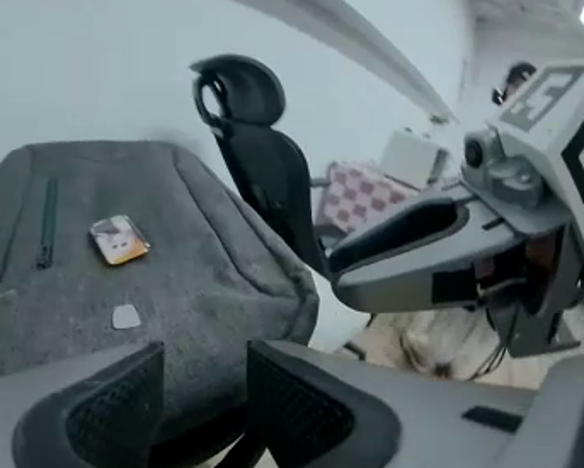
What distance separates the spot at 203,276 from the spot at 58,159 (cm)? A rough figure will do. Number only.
28
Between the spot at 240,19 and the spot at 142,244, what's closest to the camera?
spot at 142,244
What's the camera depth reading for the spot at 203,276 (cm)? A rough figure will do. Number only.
22
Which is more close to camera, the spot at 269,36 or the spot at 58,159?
spot at 58,159
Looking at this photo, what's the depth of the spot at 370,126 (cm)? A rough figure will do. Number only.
182
